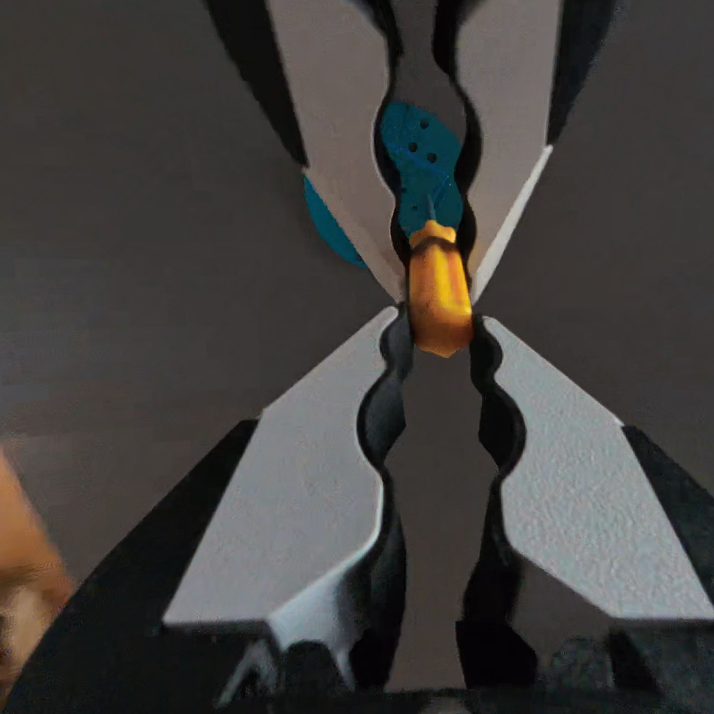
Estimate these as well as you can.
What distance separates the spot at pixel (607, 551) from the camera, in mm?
66 mm

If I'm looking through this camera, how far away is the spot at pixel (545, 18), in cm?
11.9 cm

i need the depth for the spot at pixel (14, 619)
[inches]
83.4 in

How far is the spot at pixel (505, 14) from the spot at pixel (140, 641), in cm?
13.7 cm

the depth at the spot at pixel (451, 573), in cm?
40.3 cm

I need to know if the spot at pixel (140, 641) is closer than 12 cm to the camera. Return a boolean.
true

